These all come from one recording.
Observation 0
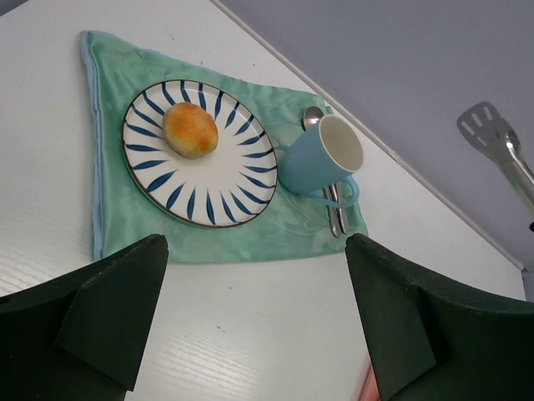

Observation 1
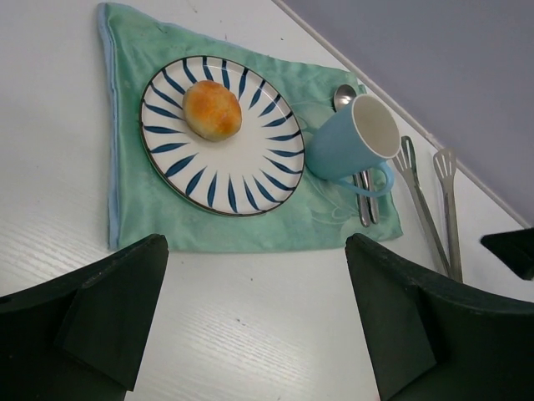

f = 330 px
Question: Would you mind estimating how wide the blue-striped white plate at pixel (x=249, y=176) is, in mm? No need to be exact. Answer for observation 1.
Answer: 199 millimeters

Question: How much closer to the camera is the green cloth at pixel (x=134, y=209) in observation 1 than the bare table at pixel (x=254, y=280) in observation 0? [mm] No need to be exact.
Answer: 96 millimeters

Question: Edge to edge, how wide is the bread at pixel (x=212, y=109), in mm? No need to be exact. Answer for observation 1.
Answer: 60 millimeters

